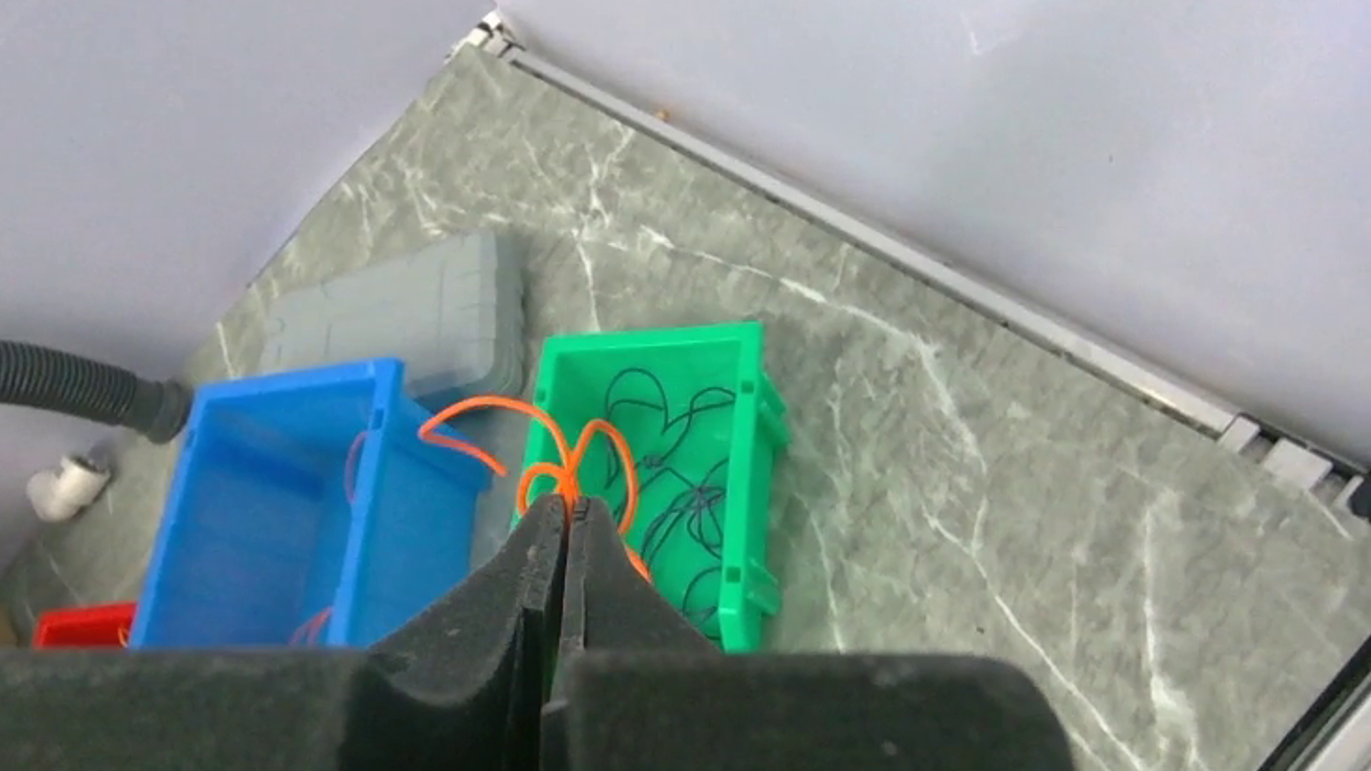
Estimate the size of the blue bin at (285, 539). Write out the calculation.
Real size: about 17.8 cm
Opposite edges: (164, 506), (475, 500)
Apparent size = sqrt((475 - 164)^2 + (506 - 500)^2) = 311 px
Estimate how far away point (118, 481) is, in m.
0.672
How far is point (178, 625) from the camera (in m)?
0.459
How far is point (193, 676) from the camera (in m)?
0.033
